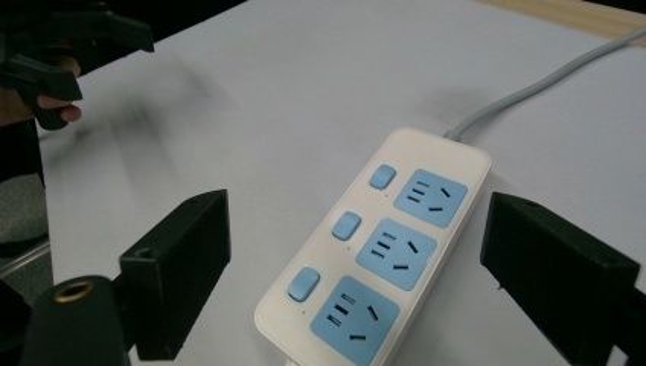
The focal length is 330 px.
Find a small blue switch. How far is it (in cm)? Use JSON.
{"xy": [303, 284], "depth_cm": 17.8}
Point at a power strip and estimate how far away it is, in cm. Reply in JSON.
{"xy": [337, 308], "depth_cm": 16.8}
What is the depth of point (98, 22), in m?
0.297
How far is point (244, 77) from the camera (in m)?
0.385
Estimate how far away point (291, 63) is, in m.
0.383
